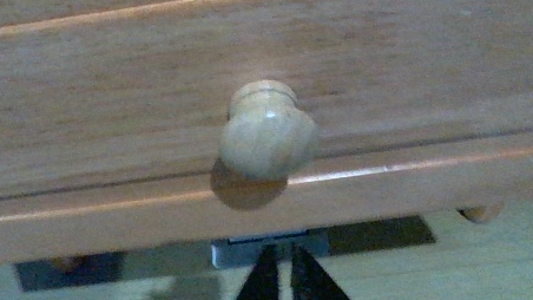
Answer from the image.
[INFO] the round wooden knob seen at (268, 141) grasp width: 0.9 in.
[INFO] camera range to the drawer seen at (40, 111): 4.8 in.
